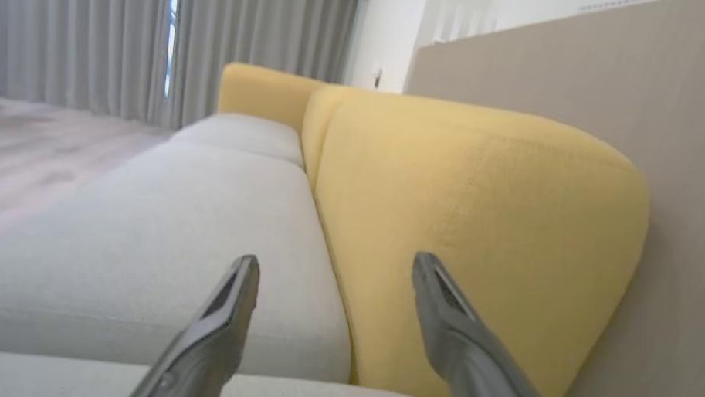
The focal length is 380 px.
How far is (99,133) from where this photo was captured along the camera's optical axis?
2.566 m

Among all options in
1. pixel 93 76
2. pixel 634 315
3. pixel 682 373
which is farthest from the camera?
pixel 93 76

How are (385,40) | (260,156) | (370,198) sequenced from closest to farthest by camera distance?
(370,198) → (260,156) → (385,40)

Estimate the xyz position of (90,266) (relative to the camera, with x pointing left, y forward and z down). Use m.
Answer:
(0.359, 0.493, 0.093)

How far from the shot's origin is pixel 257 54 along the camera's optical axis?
10.735 ft

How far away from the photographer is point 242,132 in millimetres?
1809

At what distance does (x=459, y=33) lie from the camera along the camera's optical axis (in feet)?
5.226

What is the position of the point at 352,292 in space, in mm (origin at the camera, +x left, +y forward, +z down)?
(0, 641, 161)

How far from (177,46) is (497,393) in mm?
3648

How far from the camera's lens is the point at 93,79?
309.2 centimetres

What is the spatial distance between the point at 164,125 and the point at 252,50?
1.002 meters

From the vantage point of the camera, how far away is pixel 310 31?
330.3cm

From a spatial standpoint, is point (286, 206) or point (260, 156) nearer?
point (286, 206)

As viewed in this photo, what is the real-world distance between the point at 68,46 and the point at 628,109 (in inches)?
148.58

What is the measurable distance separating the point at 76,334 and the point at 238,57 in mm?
3190

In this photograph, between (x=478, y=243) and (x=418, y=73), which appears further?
(x=418, y=73)

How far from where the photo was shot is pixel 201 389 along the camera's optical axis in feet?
0.214

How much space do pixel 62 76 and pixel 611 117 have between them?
3.798 meters

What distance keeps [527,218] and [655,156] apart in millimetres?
253

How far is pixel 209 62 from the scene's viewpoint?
126.98 inches

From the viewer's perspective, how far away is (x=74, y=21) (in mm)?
2963

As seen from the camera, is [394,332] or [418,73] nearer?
[394,332]

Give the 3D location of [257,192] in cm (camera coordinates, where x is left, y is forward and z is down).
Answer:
(24.4, 97.2, -1.4)
